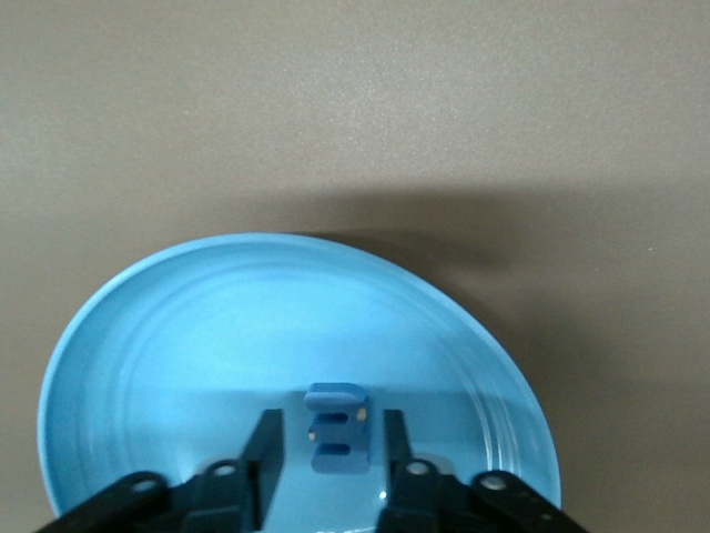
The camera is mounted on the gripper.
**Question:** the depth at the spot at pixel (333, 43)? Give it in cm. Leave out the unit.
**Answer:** 14.4

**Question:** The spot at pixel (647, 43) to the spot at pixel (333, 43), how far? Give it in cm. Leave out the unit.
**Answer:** 9.8

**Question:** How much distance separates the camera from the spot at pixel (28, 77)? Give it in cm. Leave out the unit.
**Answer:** 16.0

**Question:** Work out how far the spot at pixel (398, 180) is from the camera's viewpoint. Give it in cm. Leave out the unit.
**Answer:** 15.1

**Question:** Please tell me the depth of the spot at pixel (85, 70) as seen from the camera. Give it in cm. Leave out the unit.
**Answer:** 15.7

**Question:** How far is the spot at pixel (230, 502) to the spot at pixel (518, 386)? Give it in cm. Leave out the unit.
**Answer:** 9.0

